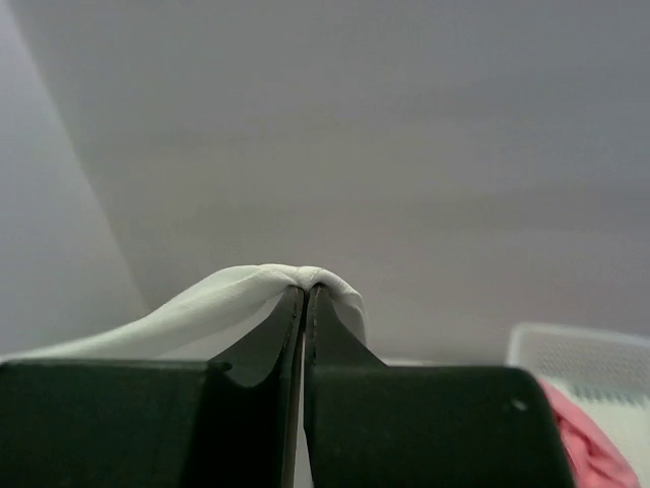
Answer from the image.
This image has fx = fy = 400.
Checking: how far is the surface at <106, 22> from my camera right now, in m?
0.730m.

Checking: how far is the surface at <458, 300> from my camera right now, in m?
0.794m.

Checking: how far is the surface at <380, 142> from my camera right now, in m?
0.686m.

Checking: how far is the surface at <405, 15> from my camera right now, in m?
0.586m.

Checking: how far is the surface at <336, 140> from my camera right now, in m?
0.706m.

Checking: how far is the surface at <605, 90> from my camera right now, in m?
0.554m.

